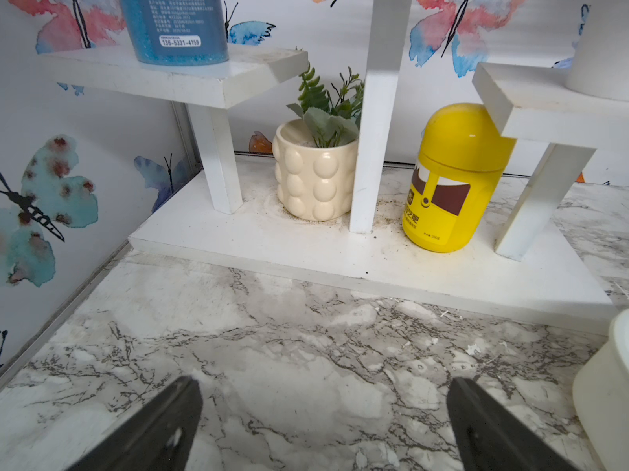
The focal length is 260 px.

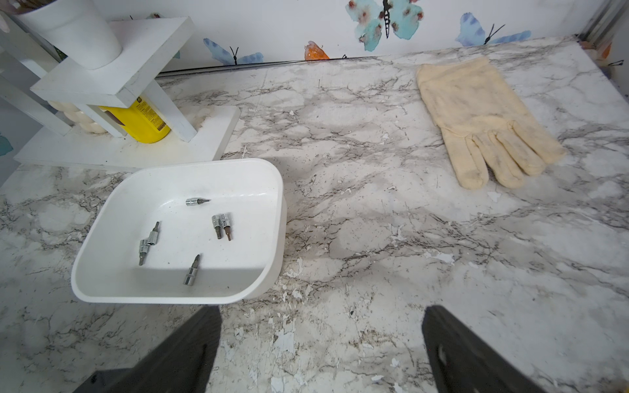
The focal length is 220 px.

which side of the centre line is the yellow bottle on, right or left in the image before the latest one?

right

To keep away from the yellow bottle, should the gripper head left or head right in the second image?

right

